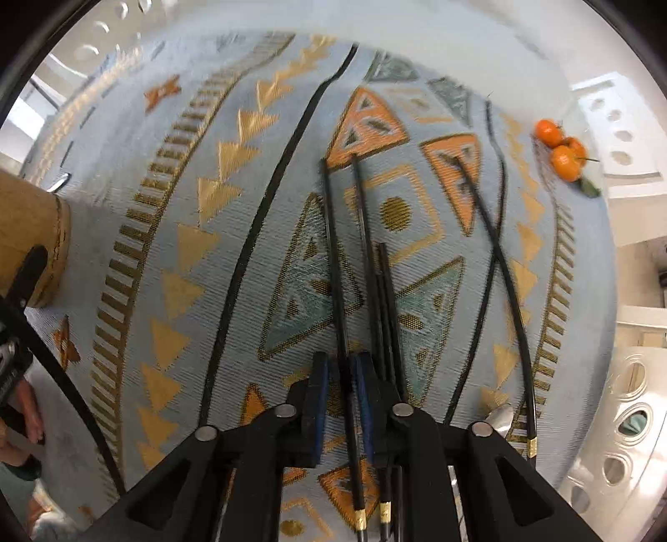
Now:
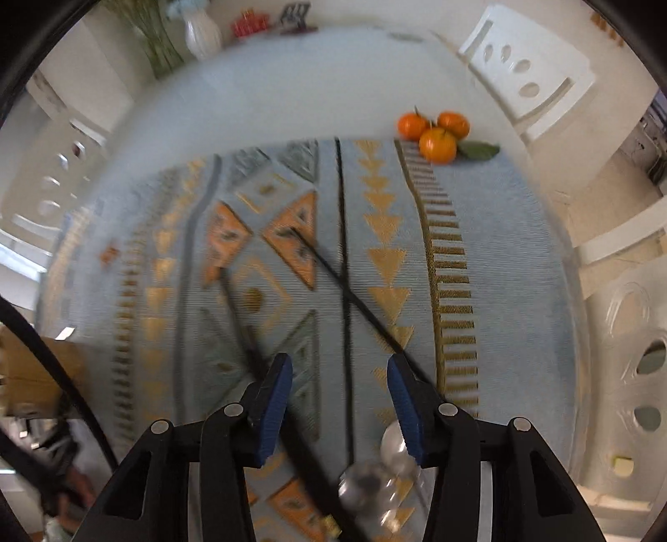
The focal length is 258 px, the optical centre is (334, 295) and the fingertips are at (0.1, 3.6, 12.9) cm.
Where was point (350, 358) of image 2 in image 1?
[481, 326]
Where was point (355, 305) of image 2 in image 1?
[500, 271]
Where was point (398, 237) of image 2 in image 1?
[540, 225]
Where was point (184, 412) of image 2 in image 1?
[229, 339]
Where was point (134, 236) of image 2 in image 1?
[216, 77]
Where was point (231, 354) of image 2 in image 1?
[341, 272]
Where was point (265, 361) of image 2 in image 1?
[393, 296]
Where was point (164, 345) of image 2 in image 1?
[220, 227]
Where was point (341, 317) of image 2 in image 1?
[485, 278]
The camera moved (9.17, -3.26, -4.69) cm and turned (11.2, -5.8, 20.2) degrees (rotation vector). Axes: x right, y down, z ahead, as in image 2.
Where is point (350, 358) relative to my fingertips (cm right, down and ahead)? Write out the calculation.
In image 1: (481, 326)
Lens distortion: too large to triangulate
Estimated depth ~ 16.5 cm
Right of the camera = (x - centre x) * depth / focal length = (350 - 334) * 16.5 / 258 = 1.0 cm
Down from the camera = (y - centre y) * depth / focal length = (358 - 295) * 16.5 / 258 = 4.0 cm
Offset = (right, down, depth) - fingertips = (1.0, 4.0, 16.5) - (0.1, 3.6, 12.9) = (0.9, 0.4, 3.6) cm
Between the fingers? no
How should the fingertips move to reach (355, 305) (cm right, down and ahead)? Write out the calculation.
In image 1: (500, 271)
Lens distortion: too large to triangulate
Estimated depth ~ 17.3 cm
Right of the camera = (x - centre x) * depth / focal length = (355 - 334) * 17.3 / 258 = 1.4 cm
Down from the camera = (y - centre y) * depth / focal length = (305 - 295) * 17.3 / 258 = 0.7 cm
Offset = (right, down, depth) - fingertips = (1.4, 0.7, 17.3) - (0.1, 3.6, 12.9) = (1.3, -2.9, 4.4) cm
Between the fingers? no
